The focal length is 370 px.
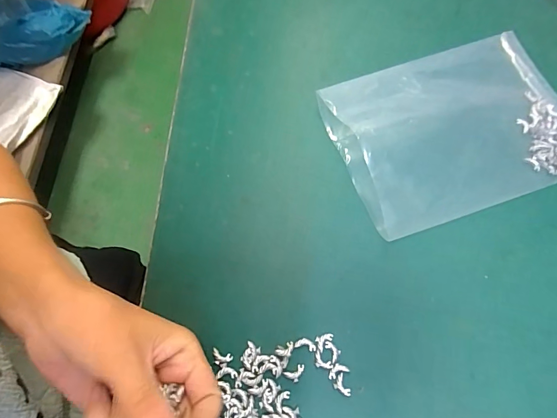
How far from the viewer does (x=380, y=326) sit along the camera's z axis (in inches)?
9.94

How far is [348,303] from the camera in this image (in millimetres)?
259

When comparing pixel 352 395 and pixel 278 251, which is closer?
pixel 352 395

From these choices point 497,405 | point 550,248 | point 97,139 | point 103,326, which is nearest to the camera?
point 103,326

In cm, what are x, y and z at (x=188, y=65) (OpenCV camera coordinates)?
(-8.1, -13.0, 34.0)

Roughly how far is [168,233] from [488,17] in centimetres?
34.3

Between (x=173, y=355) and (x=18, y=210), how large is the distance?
0.509 ft

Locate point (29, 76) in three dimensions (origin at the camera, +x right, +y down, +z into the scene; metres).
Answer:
(-0.658, -0.350, 1.002)

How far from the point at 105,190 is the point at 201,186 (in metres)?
0.94

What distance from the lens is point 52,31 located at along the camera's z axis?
37.34 inches

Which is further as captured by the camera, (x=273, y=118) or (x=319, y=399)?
(x=273, y=118)

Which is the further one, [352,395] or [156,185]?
[156,185]

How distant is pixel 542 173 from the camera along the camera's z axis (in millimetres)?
286

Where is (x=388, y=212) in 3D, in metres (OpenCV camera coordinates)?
(0.079, 0.003, 0.259)

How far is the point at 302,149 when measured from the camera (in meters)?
0.31

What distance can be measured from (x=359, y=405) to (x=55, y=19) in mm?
1128

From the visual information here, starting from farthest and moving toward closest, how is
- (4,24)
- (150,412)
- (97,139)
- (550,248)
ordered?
(97,139)
(4,24)
(550,248)
(150,412)

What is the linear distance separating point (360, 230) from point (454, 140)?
0.333ft

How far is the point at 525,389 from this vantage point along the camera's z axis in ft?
0.77

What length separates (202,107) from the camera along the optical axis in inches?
12.69

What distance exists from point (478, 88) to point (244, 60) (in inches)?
7.95

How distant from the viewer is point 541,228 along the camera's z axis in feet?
0.89

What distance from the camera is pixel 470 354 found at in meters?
0.24
